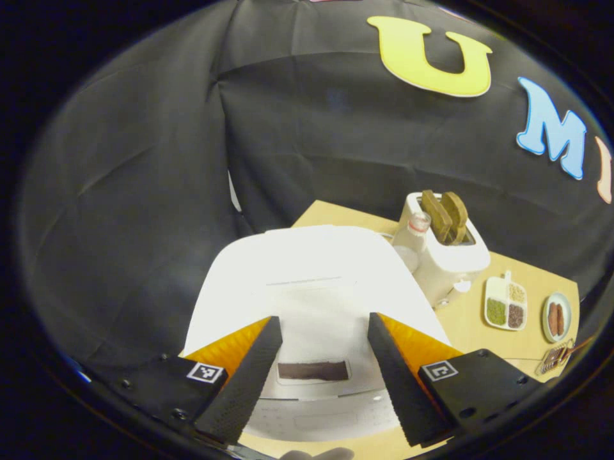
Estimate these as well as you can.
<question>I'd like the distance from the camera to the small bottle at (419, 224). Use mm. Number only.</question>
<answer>280</answer>
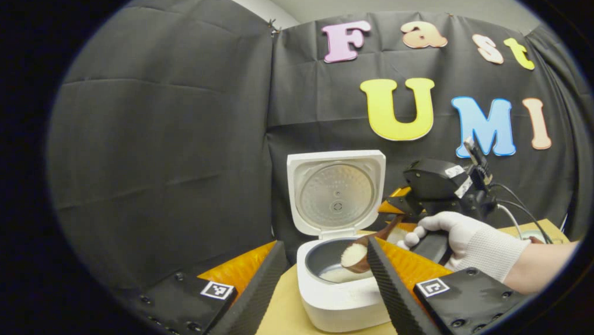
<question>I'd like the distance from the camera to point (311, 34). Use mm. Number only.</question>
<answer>880</answer>
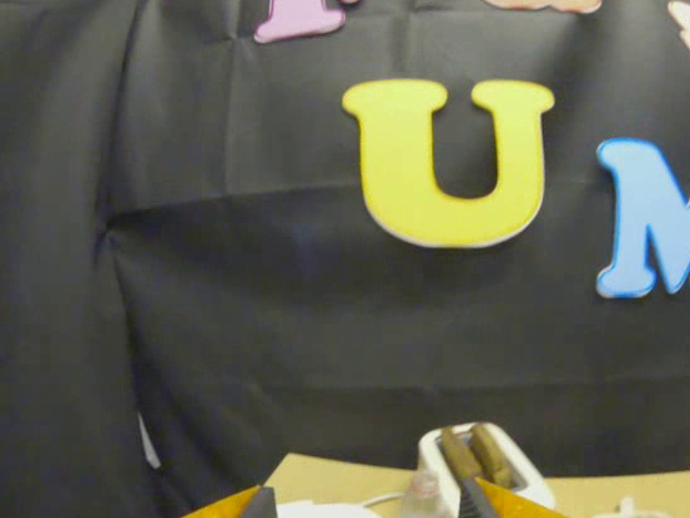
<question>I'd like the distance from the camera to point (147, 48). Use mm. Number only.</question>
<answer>749</answer>
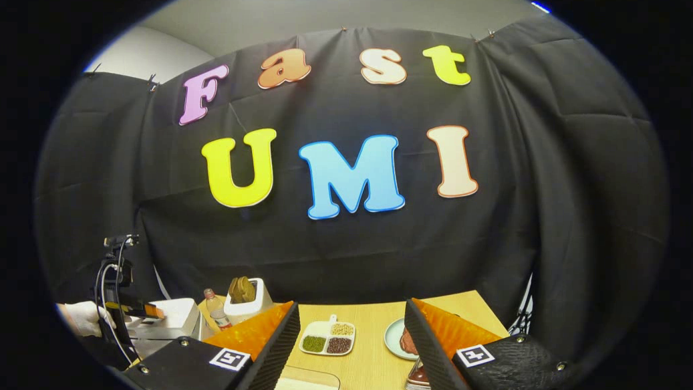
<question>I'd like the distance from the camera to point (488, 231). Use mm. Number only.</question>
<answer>720</answer>
